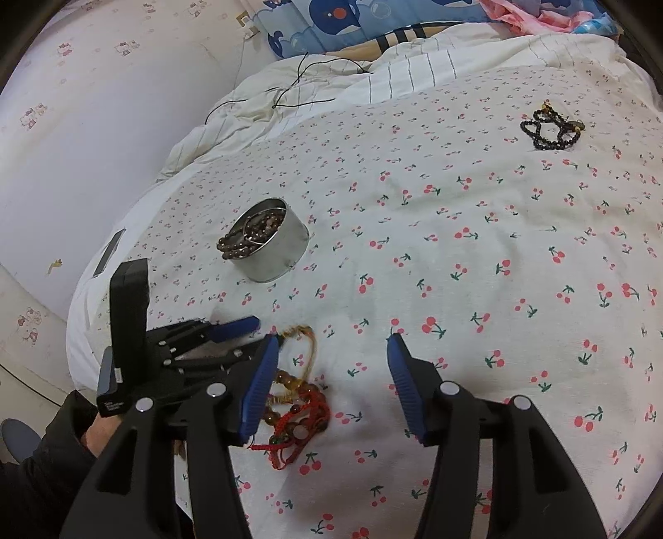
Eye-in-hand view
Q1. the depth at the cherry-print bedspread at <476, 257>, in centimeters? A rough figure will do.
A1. 17 centimetres

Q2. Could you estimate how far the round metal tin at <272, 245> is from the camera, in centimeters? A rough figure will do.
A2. 27 centimetres

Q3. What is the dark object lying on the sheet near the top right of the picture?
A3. A string of dark beads

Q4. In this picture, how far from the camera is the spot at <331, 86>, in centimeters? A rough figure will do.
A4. 66 centimetres

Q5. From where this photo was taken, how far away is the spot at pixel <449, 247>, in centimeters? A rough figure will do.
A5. 18 centimetres

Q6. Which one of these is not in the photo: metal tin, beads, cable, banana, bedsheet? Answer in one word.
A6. Banana

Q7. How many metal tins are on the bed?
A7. There is one metal tin on the bed.

